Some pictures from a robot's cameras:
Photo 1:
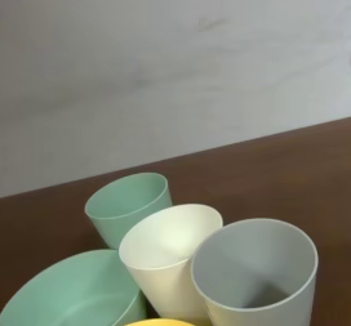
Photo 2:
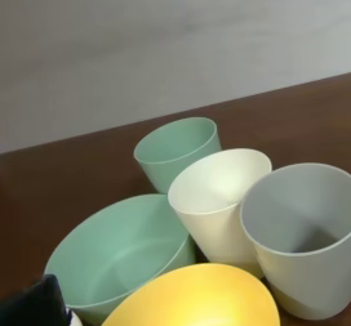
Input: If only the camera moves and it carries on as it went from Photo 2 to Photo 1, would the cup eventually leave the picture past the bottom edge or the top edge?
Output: The bottom edge.
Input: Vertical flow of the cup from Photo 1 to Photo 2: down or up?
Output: Up.
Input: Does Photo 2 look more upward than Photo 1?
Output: No.
